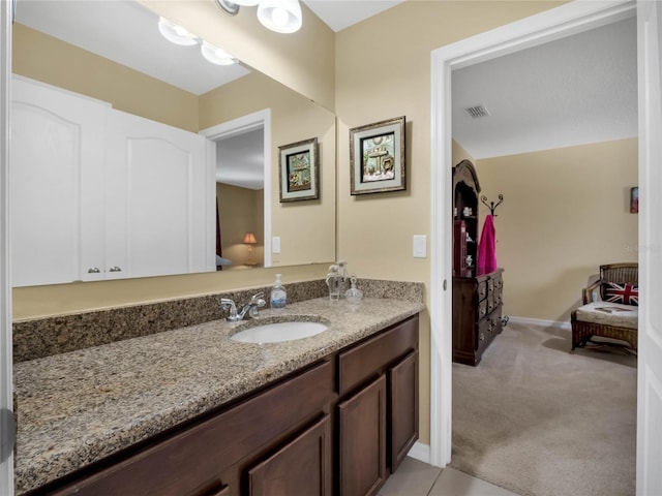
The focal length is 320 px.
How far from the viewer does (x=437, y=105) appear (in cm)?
169

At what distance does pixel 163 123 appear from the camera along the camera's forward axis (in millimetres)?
1223

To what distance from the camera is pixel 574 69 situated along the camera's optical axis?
2.51m

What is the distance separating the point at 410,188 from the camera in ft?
5.93

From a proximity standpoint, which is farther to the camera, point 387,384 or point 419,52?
point 419,52

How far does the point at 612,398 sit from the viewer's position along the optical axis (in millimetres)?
2459

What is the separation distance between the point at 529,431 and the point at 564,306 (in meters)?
3.10

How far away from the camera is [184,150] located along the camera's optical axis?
4.25 feet

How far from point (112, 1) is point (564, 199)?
5164mm

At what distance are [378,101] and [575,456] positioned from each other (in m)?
2.32

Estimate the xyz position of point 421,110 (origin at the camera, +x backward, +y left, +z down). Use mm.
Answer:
(-1758, -494, -753)

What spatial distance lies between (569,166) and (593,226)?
34.0 inches

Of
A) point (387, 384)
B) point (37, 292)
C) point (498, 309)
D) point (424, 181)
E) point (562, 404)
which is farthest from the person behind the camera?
point (498, 309)

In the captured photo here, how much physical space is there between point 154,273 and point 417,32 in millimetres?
1812

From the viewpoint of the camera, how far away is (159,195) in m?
1.20

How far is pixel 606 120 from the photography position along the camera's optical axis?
11.5ft

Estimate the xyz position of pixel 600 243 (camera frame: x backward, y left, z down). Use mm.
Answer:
(-4207, -3518, -61)

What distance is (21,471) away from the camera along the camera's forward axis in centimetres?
45

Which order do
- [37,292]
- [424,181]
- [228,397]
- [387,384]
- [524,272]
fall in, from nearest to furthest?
[228,397]
[37,292]
[387,384]
[424,181]
[524,272]

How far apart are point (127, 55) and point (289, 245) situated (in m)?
1.08

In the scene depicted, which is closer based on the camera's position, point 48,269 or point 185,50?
point 48,269

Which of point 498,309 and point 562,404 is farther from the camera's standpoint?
point 498,309

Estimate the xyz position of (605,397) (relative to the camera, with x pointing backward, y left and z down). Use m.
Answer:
(-2.48, -2.11, 1.15)
